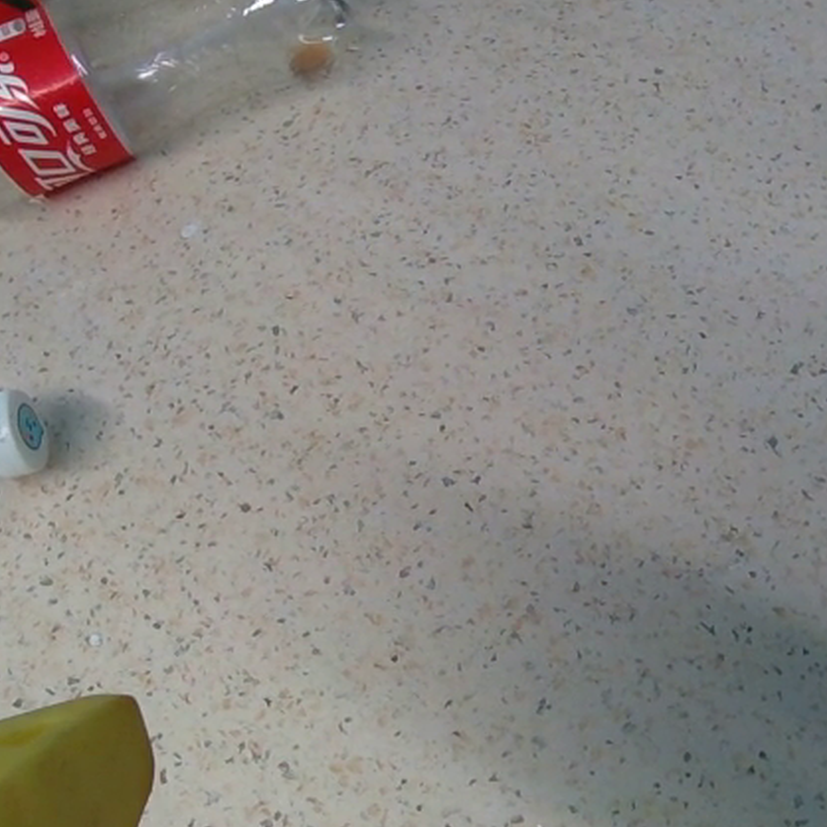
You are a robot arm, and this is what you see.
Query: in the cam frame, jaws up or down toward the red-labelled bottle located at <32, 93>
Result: up
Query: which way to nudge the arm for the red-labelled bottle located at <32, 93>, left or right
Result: left
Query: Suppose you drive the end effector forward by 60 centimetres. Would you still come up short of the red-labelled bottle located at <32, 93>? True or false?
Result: False
